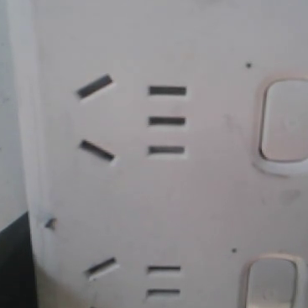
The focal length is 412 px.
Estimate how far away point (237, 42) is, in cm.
7.1
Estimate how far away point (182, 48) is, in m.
0.07
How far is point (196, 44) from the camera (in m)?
0.07
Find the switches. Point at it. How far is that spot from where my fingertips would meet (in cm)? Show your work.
Where the fingertips would meet: at (184, 231), depth ~ 12.0 cm
Switches: at (291, 123), depth ~ 7.7 cm
Forward = object depth - fingertip depth = 7.7 - 12.0 = -4.3 cm
Right of the fingertips ~ 1.9 cm
Down from the fingertips ~ -3.1 cm
Total distance = sqrt(forward**2 + right**2 + down**2) = sqrt((-4.3)**2 + 1.9**2 + (-3.1)**2) = 5.6 cm
